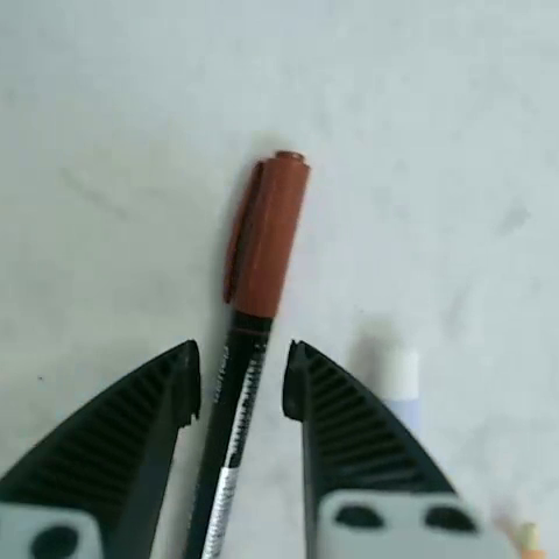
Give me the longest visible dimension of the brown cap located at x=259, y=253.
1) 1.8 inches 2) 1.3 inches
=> 1
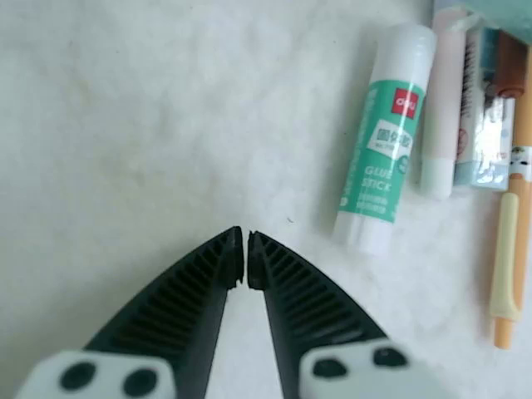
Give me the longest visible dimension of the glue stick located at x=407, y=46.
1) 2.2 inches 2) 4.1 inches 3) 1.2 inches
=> 2
